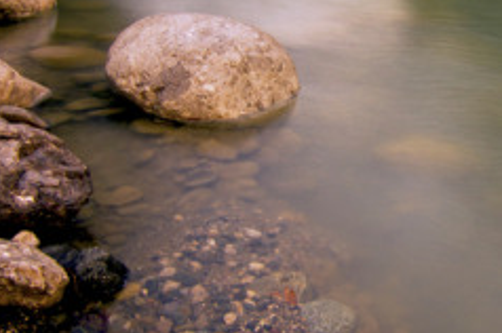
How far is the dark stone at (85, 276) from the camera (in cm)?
273.8
